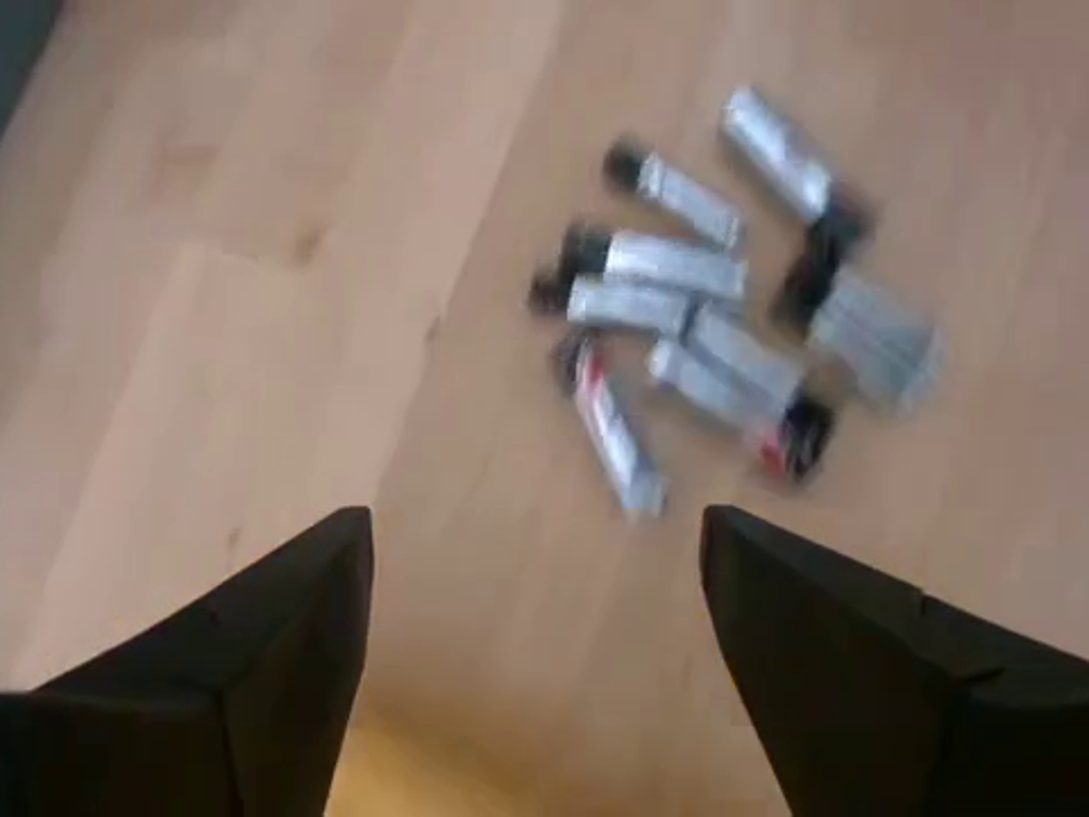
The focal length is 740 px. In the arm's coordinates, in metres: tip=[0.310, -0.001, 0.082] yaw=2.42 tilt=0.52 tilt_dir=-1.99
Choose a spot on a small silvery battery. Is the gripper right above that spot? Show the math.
Small silvery battery: at (636, 257)
Going straight down, the gripper lands at: (579, 536)
Gap right in the picture ≈ 0.017 m
Gap up in the picture ≈ 0.073 m
Picture right, in the arm's axes = (cos(yaw), sin(yaw)) = (cos(2.42), sin(2.42)) = (-0.751, 0.661)
Picture up, in the arm's axes = (-sin(yaw), cos(yaw)) = (-0.661, -0.751)
Move = gap right × picture right + gap up × picture up = 0.017 × (-0.751, 0.661) + 0.073 × (-0.661, -0.751) = (-0.061, -0.044) m
Goal = tip + move = (0.310, -0.001) + (-0.061, -0.044) = (0.249, -0.045) m
Distance to move = √((-0.061)² + (-0.044)²) = 0.075 m
Lined up (within 0.02 m)? 0.075 ≥ 0.02, so no
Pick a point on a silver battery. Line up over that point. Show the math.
Silver battery: at (765, 137)
Going straight down, the gripper lands at: (579, 536)
Gap right in the picture ≈ 0.052 m
Gap up in the picture ≈ 0.103 m
Picture right, in the arm's axes = (cos(yaw), sin(yaw)) = (cos(2.42), sin(2.42)) = (-0.751, 0.661)
Picture up, in the arm's axes = (-sin(yaw), cos(yaw)) = (-0.661, -0.751)
Move = gap right × picture right + gap up × picture up = 0.052 × (-0.751, 0.661) + 0.103 × (-0.661, -0.751) = (-0.107, -0.043) m
Goal = tip + move = (0.310, -0.001) + (-0.107, -0.043) = (0.203, -0.044) m
Distance to move = √((-0.107)² + (-0.043)²) = 0.115 m
Lined up to begin with (within 0.02 m)? 0.115 ≥ 0.02, so no
